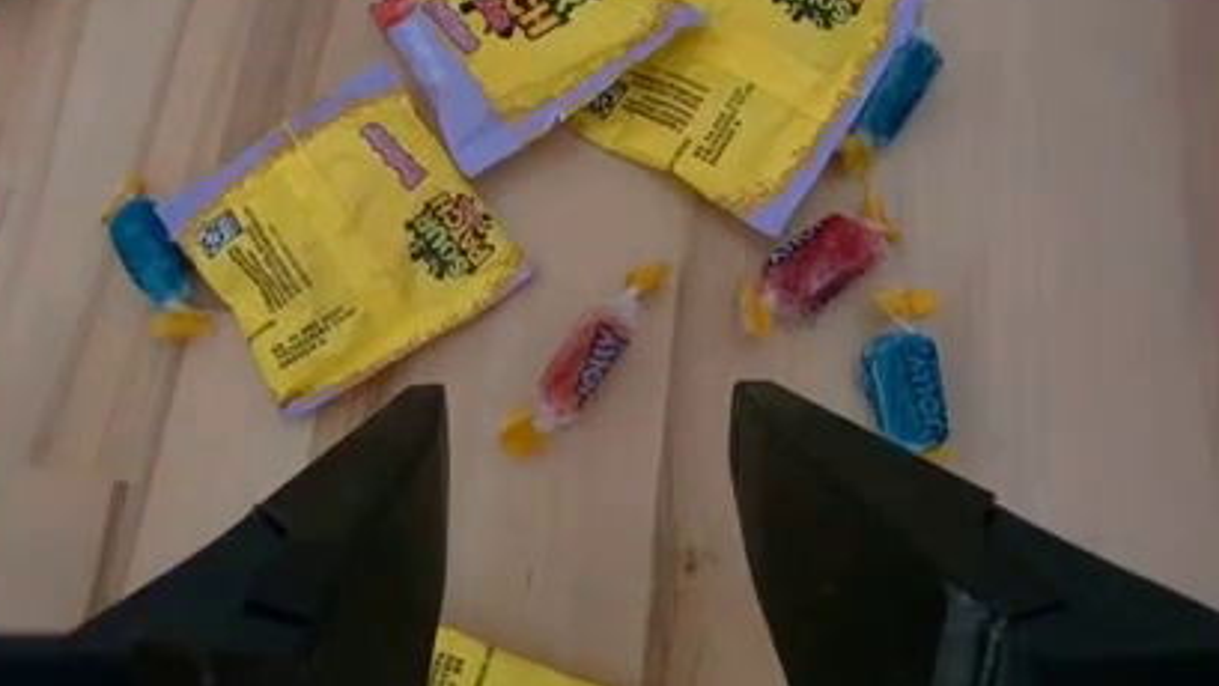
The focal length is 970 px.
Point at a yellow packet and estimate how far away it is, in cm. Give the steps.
Pixel: (347, 243)
Opposite edges: (236, 314), (455, 170)
Span in the image = sqrt((455 - 236)^2 + (314 - 170)^2) = 262 px
Real span: about 7.2 cm
Distance from the camera = focal length * real span / span in the image = 970 * 7.2 / 262 = 26.7 cm
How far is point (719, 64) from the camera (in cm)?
26.2
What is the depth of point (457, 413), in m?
0.257
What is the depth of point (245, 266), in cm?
26.4
